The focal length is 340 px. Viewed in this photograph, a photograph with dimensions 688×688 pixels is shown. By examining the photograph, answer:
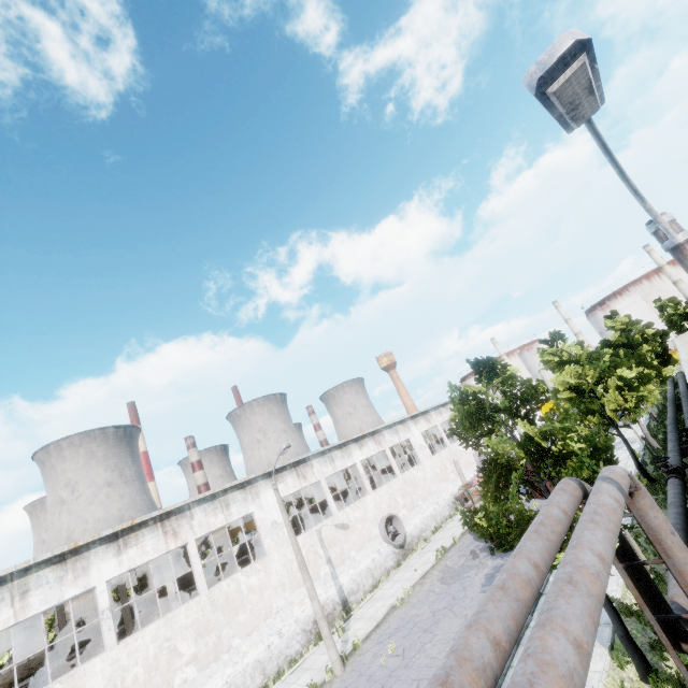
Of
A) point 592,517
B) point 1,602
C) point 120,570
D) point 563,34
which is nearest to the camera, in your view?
point 563,34

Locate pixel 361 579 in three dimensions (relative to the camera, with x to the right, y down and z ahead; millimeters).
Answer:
(1214, 16152, 23547)

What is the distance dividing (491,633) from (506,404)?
27.2 ft

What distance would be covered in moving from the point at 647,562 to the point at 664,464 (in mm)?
12927

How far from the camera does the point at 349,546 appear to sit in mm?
24297

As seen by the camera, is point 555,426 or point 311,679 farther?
point 311,679

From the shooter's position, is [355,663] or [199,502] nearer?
[355,663]

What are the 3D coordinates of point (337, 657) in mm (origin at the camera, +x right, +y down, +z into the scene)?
(-322, 14433, 15844)

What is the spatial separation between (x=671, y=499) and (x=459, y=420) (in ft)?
37.1

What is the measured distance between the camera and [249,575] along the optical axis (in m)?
19.5

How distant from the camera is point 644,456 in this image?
963 inches

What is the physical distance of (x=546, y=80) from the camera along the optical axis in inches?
118

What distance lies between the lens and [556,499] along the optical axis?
7.77 metres

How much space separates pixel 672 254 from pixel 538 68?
2.92 meters

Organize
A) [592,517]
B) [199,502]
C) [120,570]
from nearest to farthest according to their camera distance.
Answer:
[592,517] < [120,570] < [199,502]

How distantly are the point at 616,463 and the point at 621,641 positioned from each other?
4.53m

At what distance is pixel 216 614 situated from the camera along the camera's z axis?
17719mm

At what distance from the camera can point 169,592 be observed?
63.2ft

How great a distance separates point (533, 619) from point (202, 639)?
15191mm

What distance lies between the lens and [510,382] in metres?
11.0

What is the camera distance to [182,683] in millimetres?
15656

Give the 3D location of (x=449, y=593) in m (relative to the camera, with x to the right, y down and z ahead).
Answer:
(5.60, 13.23, 18.20)

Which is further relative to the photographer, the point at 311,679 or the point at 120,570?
the point at 120,570
